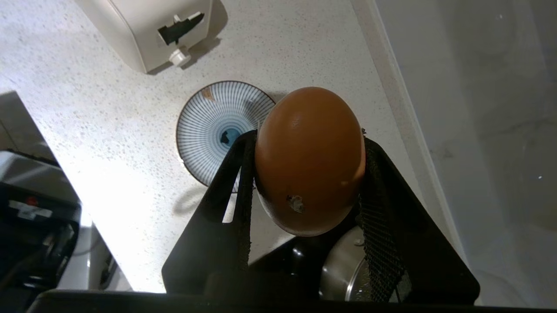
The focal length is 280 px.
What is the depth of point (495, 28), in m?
0.400
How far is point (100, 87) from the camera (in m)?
0.395
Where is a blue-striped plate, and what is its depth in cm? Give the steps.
Pixel: (225, 111)
Edges: (183, 160), (248, 84)
Apparent size = sqrt((248 - 183)**2 + (160 - 84)**2) = 100 px
Real size ~ 15.4 cm
Distance from the camera = focal length * real size / apparent size = 280 * 15.4 / 100 = 43.1 cm
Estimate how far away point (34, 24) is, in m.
0.370
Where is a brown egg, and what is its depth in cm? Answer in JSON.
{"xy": [296, 207], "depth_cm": 10.3}
